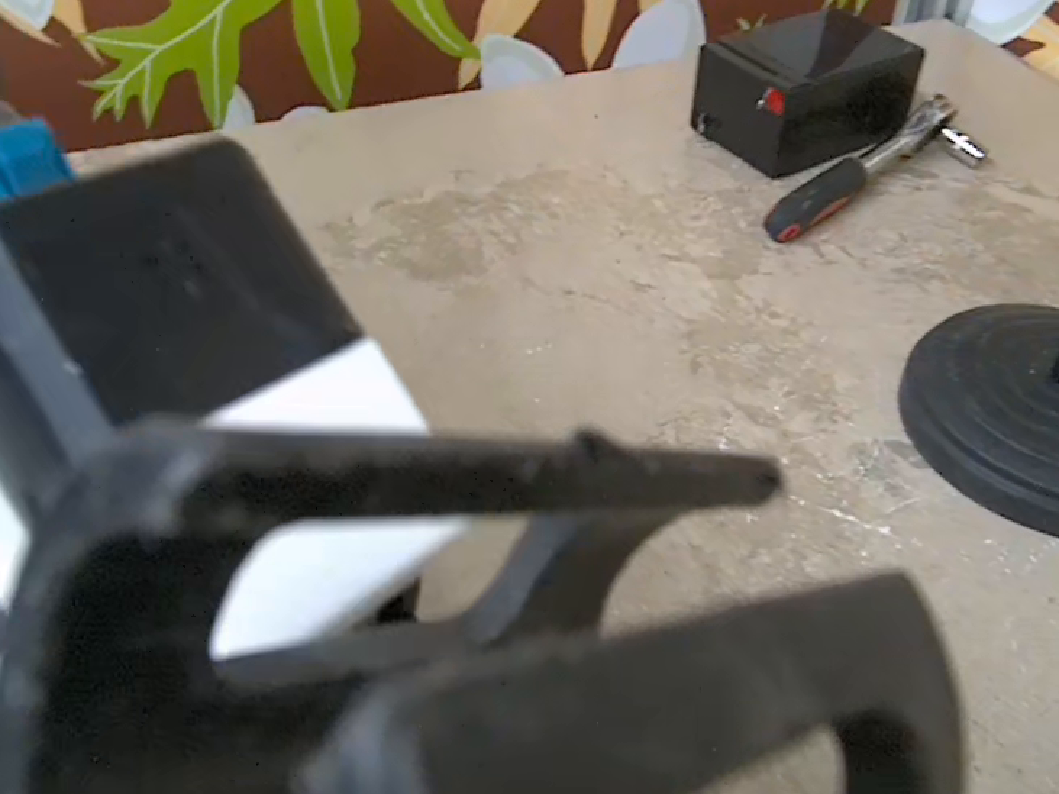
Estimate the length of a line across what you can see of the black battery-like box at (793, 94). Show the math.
Real size: about 12.4 cm
Opposite edges: (693, 127), (921, 53)
Size in the image = sqrt((921 - 693)^2 + (127 - 53)^2) = 240 px
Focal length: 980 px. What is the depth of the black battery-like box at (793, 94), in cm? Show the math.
Distance from the camera = focal length * real size / size in the image = 980 * 12.4 / 240 = 50.6 cm
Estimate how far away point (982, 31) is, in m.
0.70
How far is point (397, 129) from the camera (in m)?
0.56
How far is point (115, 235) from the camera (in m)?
0.09
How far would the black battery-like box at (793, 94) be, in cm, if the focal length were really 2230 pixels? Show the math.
Distance from the camera = focal length * real size / size in the image = 2230 * 12.4 / 240 = 115.2 cm
